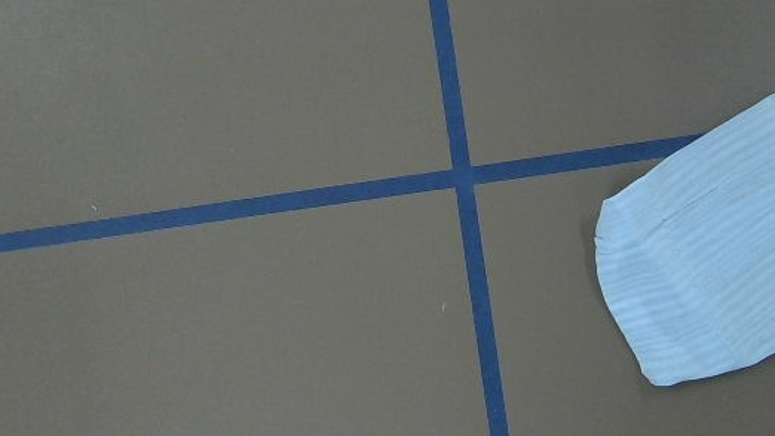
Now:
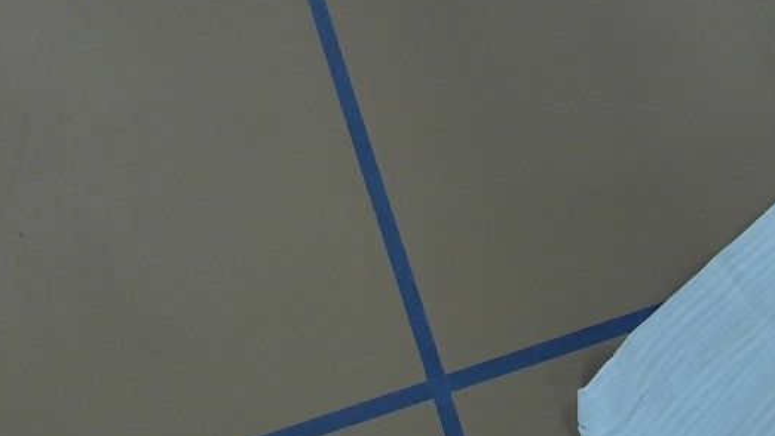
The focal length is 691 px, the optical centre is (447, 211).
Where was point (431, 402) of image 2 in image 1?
[452, 190]
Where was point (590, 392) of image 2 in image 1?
[615, 202]
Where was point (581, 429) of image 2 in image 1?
[597, 239]
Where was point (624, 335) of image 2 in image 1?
[660, 158]
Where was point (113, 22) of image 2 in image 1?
out of view
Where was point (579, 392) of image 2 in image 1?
[605, 202]
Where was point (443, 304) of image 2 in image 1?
[481, 95]
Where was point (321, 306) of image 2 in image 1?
[355, 75]
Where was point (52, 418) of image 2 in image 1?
[66, 142]
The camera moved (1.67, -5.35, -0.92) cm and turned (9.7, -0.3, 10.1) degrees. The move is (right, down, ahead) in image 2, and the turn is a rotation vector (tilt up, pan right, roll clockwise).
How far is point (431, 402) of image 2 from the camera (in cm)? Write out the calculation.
Match in image 1: (452, 190)
Lens distortion: small
With the camera's turn undone = (452, 190) rotated by (-9.7, 0.3, -10.1) degrees = (462, 306)
Shift in y = 306 − 402 = -96 px
Pixels from centre = 306 − 211 = 95 px
Depth = (focal length × move down − pixels from centre × move ahead) ÷ shift = (691 × (-5.35) − 95 × (-0.92)) ÷ (-96) = (-3696.85 − (-87.4)) ÷ (-96) = -3609.45 ÷ (-96) = 37.6 cm
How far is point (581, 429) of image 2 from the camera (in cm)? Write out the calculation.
Match in image 1: (597, 239)
Lens distortion: small
With the camera's turn undone = (597, 239) rotated by (-9.7, 0.3, -10.1) degrees = (617, 330)
Shift in y = 330 − 429 = -99 px
Pixels from centre = 330 − 211 = 119 px
Depth = (focal length × move down − pixels from centre × move ahead) ÷ shift = (691 × (-5.35) − 119 × (-0.92)) ÷ (-99) = (-3696.85 − (-109.48)) ÷ (-99) = -3587.37 ÷ (-99) = 36.2 cm
